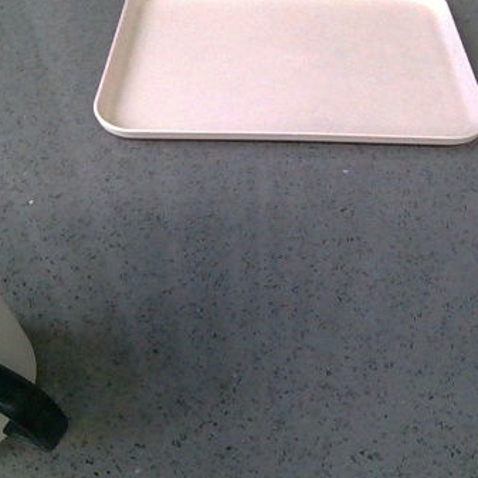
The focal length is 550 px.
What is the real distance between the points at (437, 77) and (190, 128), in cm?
22.4
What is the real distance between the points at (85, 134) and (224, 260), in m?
0.16
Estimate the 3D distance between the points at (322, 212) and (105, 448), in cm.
20.2
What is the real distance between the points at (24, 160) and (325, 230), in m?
0.23
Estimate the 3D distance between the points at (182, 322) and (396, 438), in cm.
13.5
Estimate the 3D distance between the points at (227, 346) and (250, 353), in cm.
1.4
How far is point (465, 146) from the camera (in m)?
0.43
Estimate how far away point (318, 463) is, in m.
0.28
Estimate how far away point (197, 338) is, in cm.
32.5
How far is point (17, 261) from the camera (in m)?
0.36
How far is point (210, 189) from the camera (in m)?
0.40
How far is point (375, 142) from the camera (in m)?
0.43
